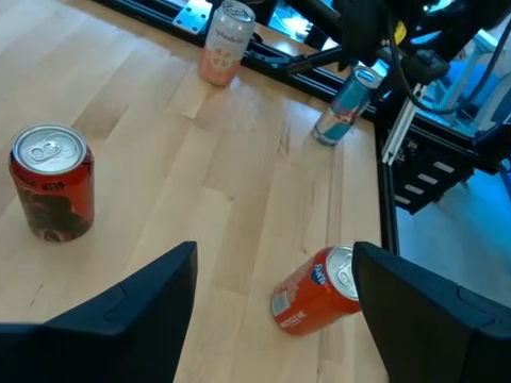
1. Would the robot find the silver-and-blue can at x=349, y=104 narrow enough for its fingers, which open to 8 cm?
yes
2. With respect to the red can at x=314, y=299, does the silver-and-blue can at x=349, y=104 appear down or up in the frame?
up
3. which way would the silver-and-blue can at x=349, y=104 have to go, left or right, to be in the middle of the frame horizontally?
left
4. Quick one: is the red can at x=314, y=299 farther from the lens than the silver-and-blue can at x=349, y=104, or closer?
closer
